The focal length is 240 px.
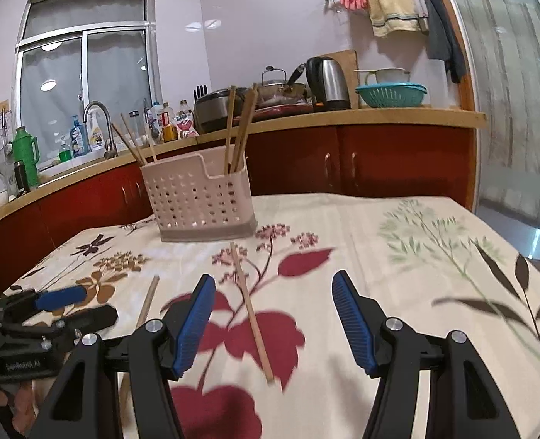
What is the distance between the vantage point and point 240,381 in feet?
0.490

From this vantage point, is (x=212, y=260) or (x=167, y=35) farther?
(x=167, y=35)

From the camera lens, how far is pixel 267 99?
970 mm

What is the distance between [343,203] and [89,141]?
1.495 m

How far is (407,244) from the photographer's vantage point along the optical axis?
0.928 ft

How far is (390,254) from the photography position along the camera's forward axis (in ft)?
0.884

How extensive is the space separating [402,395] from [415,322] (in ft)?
0.524

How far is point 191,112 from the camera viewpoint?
1.316 meters

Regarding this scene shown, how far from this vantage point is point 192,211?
375 mm

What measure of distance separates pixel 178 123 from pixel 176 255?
3.808 ft

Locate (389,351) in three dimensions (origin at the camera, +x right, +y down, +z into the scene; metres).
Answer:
(0.041, 0.045, 0.065)

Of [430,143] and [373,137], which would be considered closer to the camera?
[430,143]

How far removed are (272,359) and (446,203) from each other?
0.429m

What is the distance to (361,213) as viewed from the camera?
1.324ft

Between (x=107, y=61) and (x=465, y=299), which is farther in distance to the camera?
(x=107, y=61)

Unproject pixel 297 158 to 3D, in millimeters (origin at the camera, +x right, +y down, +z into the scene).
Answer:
(87, -195, 741)

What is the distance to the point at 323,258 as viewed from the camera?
0.958 ft

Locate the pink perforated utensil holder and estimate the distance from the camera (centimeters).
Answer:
[202, 206], 36.8 centimeters
